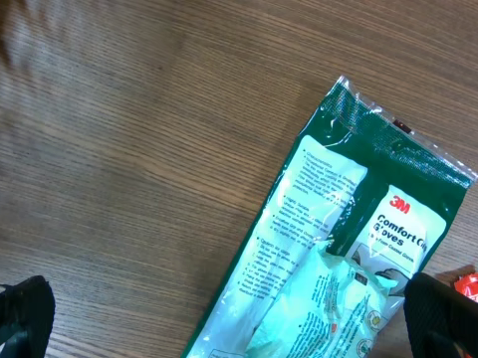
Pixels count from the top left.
Query: How much more must the gripper move forward for its fingers to be level with the red packet @ (473, 284)? Answer in a sentence.
Result: Moving straight along its axis, the tool tip reaches the level of the red packet @ (473, 284) after 4.9 in.
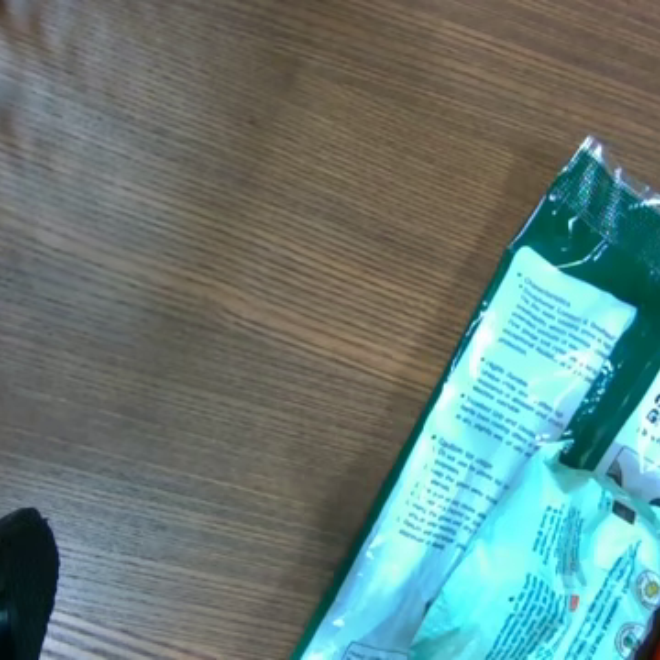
Query: How much more must the gripper move forward for its fingers to be level with the packet @ (638, 340)? Answer in a sentence.
Result: Moving straight along its axis, the tool tip reaches the level of the packet @ (638, 340) after 5.2 in.
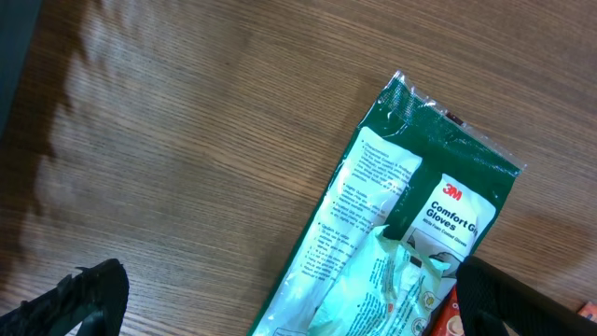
Query: How much more must the gripper move forward for its fingers to be level with the packet @ (417, 160)? Answer in a sentence.
Result: Moving straight along its axis, the tool tip reaches the level of the packet @ (417, 160) after 5.4 in.
